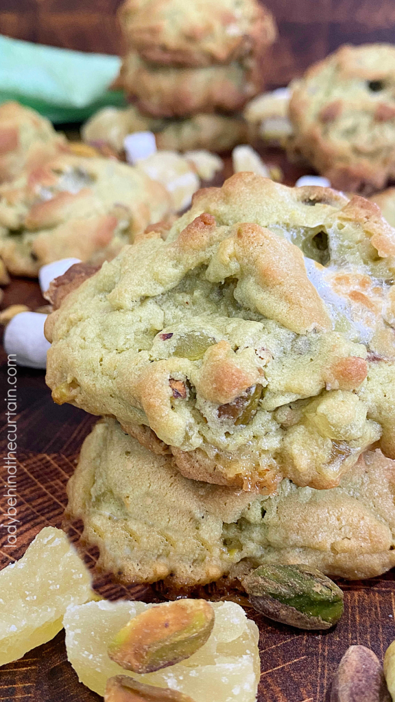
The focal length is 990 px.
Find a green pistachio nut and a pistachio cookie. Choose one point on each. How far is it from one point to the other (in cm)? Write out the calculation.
Green pistachio nut: at (294, 595), depth: about 17.2 cm
Pistachio cookie: at (243, 335), depth: about 17.3 cm
Difference in the image plane: about 4.6 cm
Depth difference = 17.3 - 17.2 = 0.1 cm
Straight-line distance = sqrt(difference in the image plane^2 + depth difference^2) = sqrt(4.6^2 + 0.1^2) = 4.6 cm
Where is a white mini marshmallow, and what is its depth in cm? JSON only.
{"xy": [54, 271], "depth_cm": 25.3}
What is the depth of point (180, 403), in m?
0.17
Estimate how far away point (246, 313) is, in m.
0.18
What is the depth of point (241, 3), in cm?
32.7
